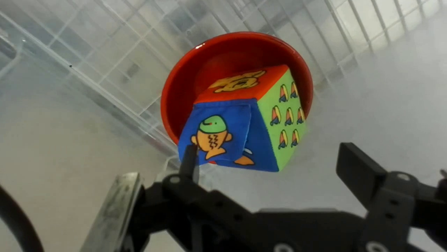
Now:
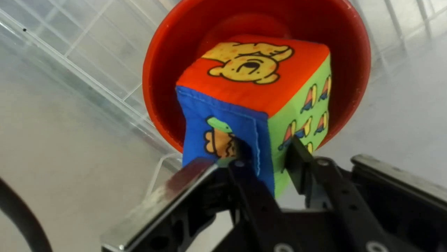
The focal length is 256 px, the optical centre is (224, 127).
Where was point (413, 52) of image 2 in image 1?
[347, 74]
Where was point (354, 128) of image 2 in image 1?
[313, 129]
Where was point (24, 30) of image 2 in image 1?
[70, 66]
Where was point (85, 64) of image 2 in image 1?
[112, 89]
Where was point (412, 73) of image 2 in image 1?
[349, 88]
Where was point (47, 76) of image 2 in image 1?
[83, 98]
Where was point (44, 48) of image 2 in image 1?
[82, 78]
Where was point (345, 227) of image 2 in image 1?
on the gripper
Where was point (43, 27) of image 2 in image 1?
[83, 64]
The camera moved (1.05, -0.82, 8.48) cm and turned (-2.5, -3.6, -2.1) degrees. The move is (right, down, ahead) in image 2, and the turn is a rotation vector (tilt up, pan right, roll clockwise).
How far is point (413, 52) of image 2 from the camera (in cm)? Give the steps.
In image 1: (347, 74)
Lens distortion: small
Corrected for the turn = (347, 74) rotated by (2.5, 3.6, 2.1) degrees = (371, 65)
Shift in x = 371 - 413 = -42 px
Pixels from centre = 371 - 224 = 147 px
Depth = (focal length × move right - pixels from centre × move ahead) / shift = (256 × 1.05 - 147 × 8.48) / (-42) = (268.8 - 1246.56) / (-42) = -977.76 / (-42) = 23.3 cm
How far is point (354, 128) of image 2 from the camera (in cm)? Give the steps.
In image 1: (313, 129)
Lens distortion: small
Corrected for the turn = (313, 129) rotated by (2.5, 3.6, 2.1) degrees = (332, 121)
Shift in x = 332 - 354 = -22 px
Pixels from centre = 332 - 224 = 108 px
Depth = (focal length × move right - pixels from centre × move ahead) / shift = (256 × 1.05 - 108 × 8.48) / (-22) = (268.8 - 915.84) / (-22) = -647.04 / (-22) = 29.4 cm
